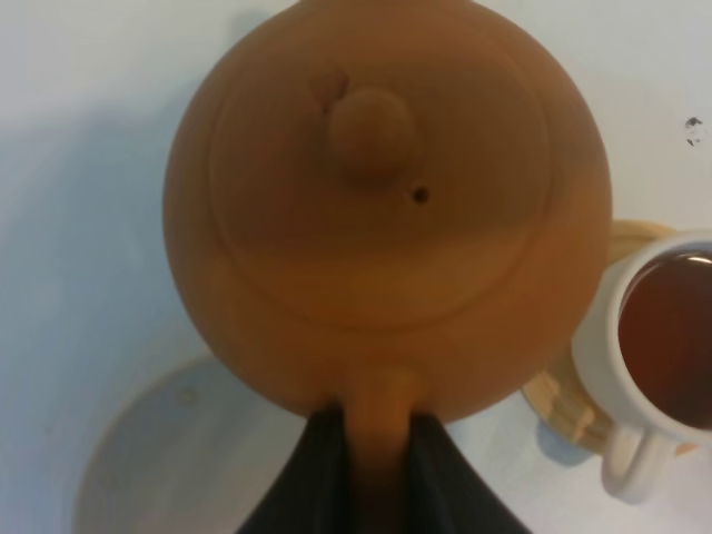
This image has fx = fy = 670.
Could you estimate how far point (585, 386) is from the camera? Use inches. 7.5 inches
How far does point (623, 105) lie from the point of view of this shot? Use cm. 22.0 centimetres
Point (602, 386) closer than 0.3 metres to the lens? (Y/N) Y
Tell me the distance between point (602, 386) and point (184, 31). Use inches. 6.7 inches
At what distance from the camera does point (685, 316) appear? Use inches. 7.2 inches
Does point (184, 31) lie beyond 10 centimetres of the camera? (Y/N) Y
